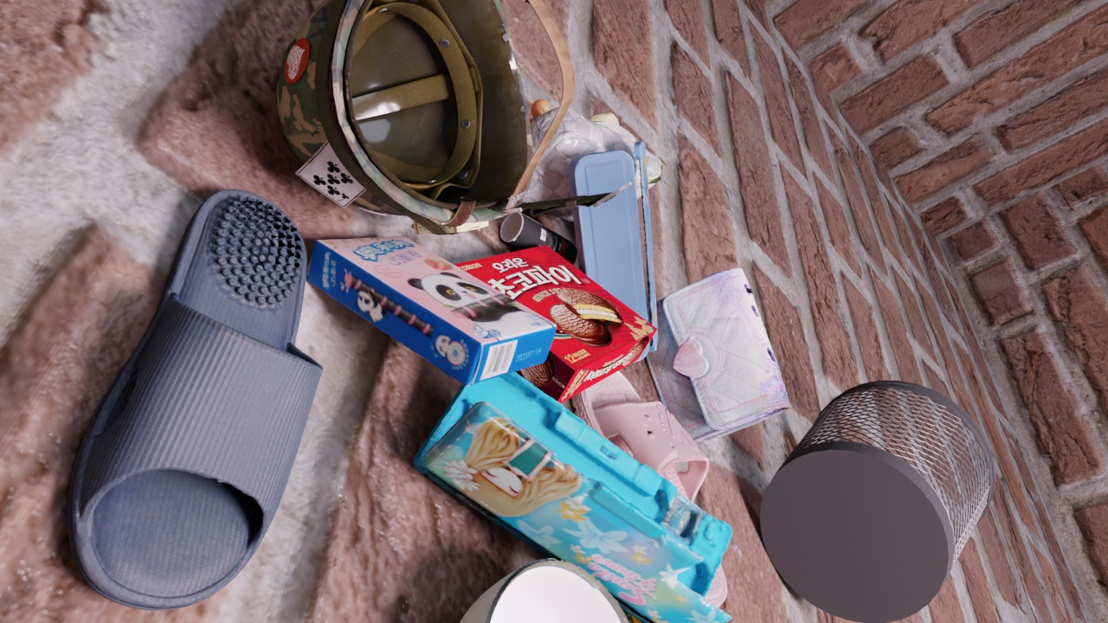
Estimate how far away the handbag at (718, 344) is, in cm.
83.3
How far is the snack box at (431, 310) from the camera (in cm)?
54.1
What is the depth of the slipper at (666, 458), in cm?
70.3
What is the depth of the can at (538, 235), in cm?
76.7
